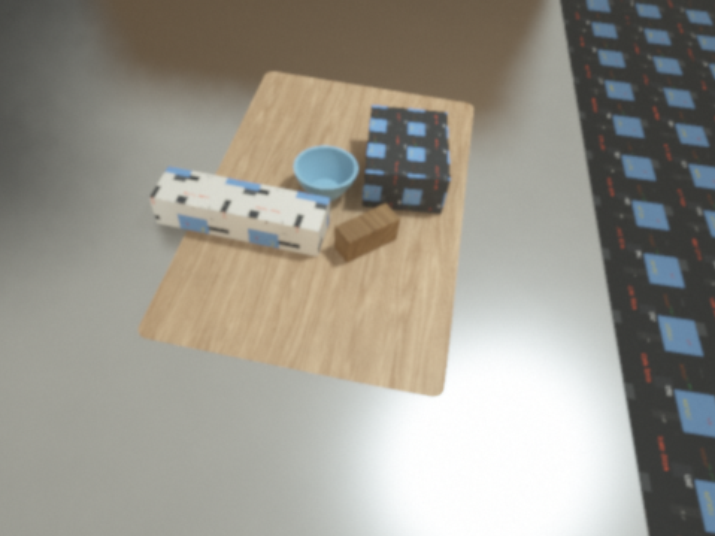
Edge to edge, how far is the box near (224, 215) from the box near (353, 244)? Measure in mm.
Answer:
16 mm
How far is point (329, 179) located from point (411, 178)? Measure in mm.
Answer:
132 mm
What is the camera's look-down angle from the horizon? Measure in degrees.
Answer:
51°
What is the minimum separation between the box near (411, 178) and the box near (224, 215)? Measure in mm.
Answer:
57 mm
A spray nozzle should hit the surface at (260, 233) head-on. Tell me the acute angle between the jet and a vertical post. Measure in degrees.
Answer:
90°
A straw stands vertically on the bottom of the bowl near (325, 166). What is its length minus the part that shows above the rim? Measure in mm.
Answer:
41 mm
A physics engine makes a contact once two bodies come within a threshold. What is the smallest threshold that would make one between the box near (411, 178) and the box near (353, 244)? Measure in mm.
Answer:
30 mm
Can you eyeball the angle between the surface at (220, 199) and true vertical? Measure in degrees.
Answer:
90°
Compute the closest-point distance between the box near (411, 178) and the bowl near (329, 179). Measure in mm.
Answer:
10 mm
